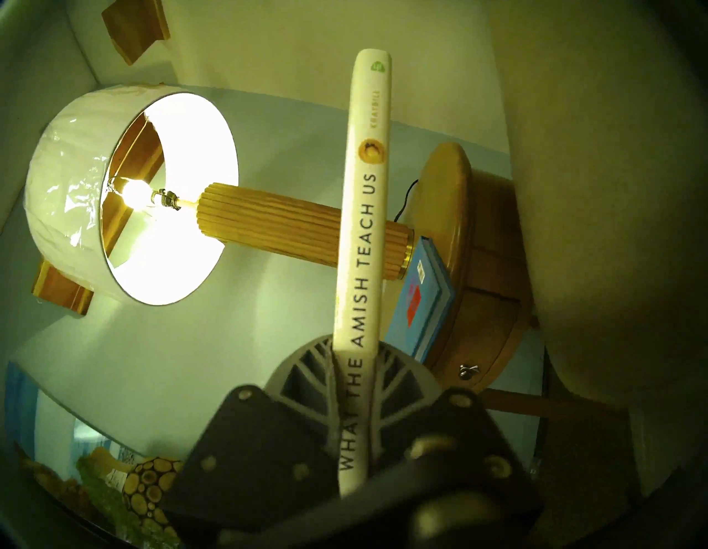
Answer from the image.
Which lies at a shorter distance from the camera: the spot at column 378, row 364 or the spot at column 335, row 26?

spot at column 378, row 364

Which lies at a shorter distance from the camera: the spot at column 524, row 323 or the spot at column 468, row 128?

spot at column 524, row 323

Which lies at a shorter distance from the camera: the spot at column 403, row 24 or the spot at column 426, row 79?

spot at column 403, row 24

